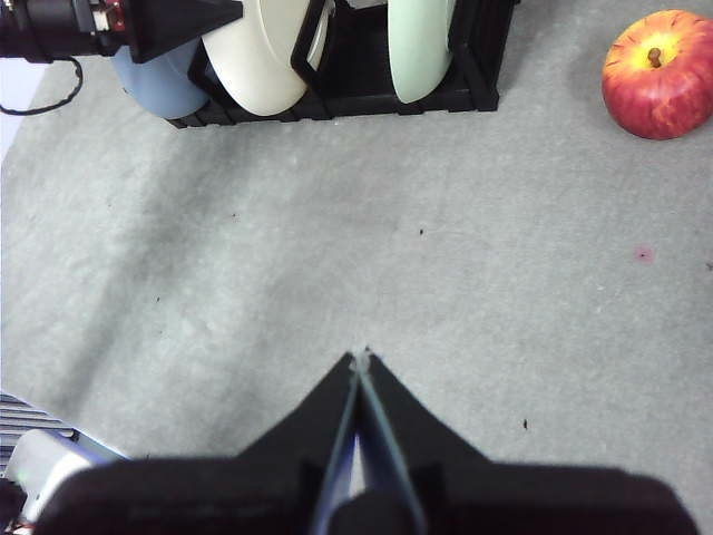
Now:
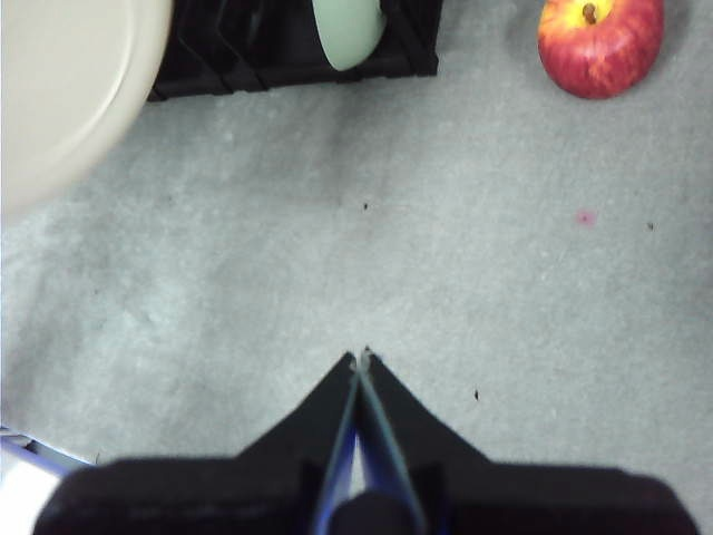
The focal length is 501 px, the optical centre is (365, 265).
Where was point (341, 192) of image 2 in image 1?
[398, 217]
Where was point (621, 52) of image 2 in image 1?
[685, 96]
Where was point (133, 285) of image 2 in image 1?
[193, 295]
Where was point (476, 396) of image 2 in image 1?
[525, 425]
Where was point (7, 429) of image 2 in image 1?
[60, 422]
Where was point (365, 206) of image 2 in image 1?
[421, 232]
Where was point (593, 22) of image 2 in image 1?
[658, 66]
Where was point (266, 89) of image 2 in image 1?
[331, 118]
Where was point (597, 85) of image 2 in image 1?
[660, 126]
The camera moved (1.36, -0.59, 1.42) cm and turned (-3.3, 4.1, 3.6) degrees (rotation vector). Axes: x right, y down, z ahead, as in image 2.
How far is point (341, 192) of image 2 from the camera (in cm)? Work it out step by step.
In image 1: (398, 217)
Lens distortion: small
Corrected for the turn = (398, 217) rotated by (3.3, -4.1, -3.6) degrees = (358, 187)
Disparity in x = 358 - 341 = 17 px
Pixels from centre = 358 - 365 = -7 px
Depth = (focal length × move right - pixels from centre × move ahead) / disparity = (501 × 1.36 - (-7) × 1.42) / 17 = (681.36 - (-9.94)) / 17 = 691.3 / 17 = 40.7 cm
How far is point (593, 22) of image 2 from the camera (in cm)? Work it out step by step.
In image 1: (658, 66)
Lens distortion: small
Corrected for the turn = (658, 66) rotated by (3.3, -4.1, -3.6) degrees = (605, 23)
Disparity in x = 605 - 593 = 12 px
Pixels from centre = 605 - 365 = 240 px
Depth = (focal length × move right - pixels from centre × move ahead) / disparity = (501 × 1.36 - 240 × 1.42) / 12 = (681.36 - 340.8) / 12 = 340.56 / 12 = 28.4 cm
